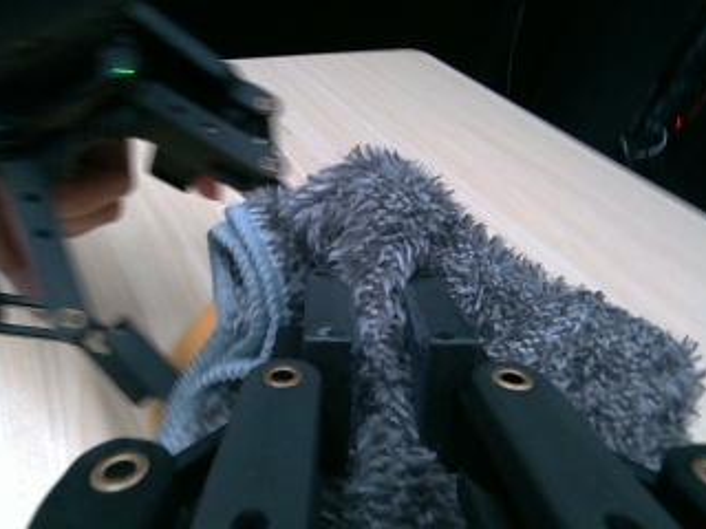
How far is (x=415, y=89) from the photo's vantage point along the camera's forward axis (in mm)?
580

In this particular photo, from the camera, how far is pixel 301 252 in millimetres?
91

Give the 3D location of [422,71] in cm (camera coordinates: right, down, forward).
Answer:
(9.0, -25.3, 63.3)

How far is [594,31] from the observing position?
59.25 inches

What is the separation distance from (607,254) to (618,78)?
145.2 cm

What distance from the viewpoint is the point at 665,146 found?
5.821 ft

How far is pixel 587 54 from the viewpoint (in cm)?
154.2

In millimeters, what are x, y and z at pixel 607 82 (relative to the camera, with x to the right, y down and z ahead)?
(808, -580, 1574)

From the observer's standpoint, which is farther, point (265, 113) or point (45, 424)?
point (45, 424)

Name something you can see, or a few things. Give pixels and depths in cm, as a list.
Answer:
- grey fuzzy cloth (519, 298): 9.8 cm

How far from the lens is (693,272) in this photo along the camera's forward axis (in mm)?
397

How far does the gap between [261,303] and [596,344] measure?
6.7 centimetres

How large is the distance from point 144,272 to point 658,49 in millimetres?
1735

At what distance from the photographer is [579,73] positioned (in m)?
1.58

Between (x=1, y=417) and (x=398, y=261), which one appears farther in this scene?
(x=1, y=417)

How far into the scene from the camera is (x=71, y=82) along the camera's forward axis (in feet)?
0.43

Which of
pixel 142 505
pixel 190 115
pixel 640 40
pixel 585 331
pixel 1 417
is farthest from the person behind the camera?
pixel 640 40
